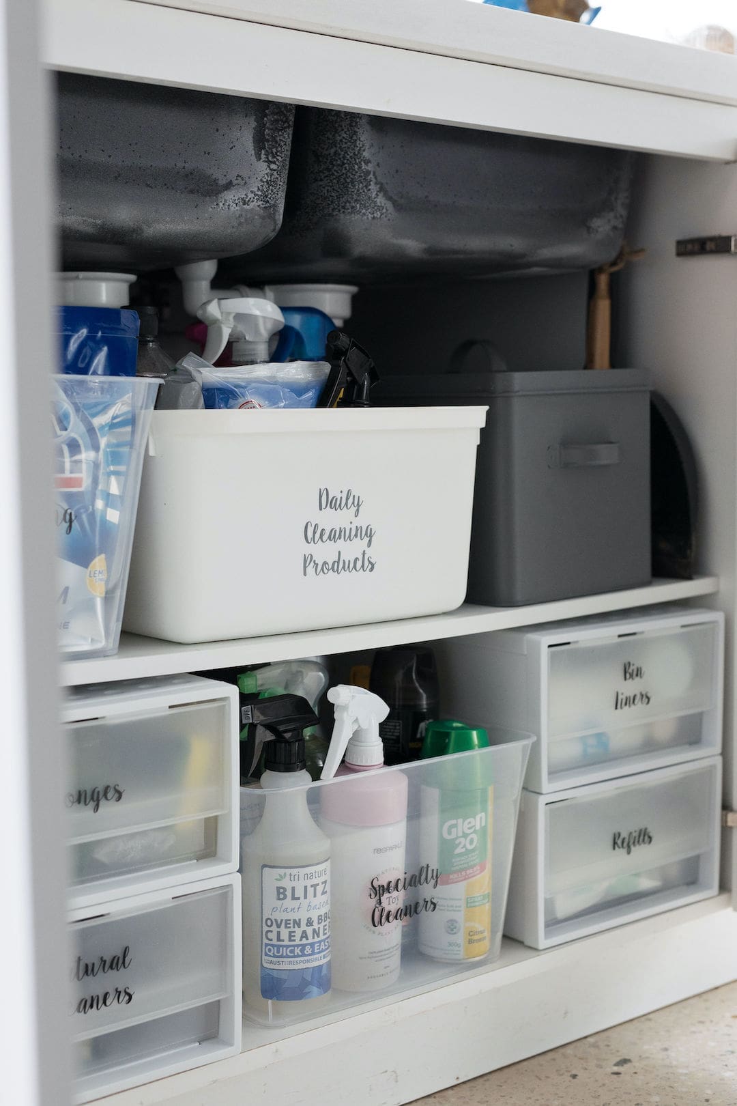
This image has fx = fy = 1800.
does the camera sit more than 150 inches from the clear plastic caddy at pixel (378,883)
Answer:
No.
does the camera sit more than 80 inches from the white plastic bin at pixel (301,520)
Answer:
No.
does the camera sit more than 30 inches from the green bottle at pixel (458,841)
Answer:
Yes.
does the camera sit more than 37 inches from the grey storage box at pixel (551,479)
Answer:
Yes.
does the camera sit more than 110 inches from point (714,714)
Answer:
No.
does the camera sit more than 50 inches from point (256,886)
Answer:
Yes.
